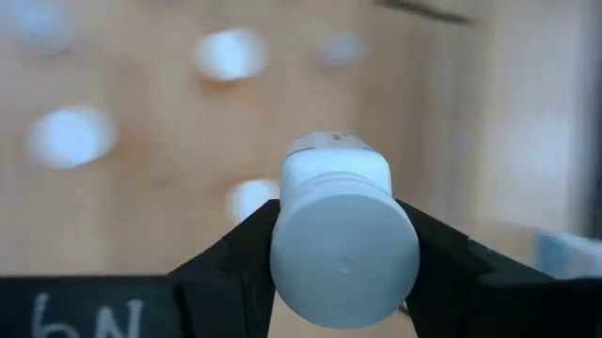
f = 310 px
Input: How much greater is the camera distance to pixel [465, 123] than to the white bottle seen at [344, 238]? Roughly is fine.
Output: 43 centimetres behind.
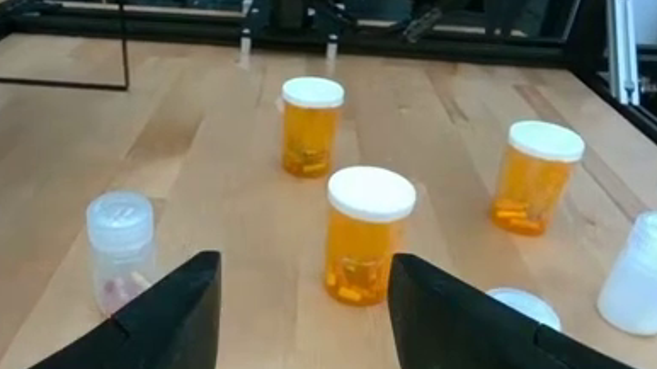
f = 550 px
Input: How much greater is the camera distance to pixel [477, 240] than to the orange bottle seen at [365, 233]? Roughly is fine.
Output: 10 centimetres behind.
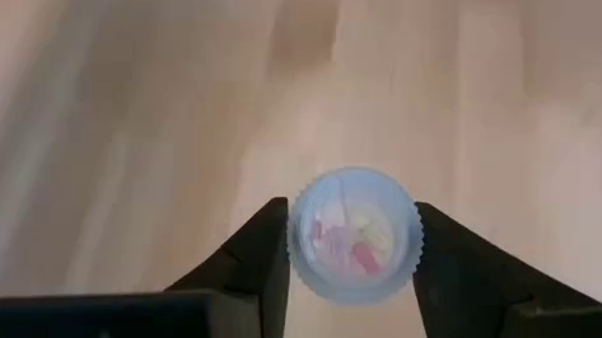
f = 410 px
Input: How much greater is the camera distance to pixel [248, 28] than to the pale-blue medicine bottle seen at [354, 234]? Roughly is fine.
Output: 22 centimetres behind.
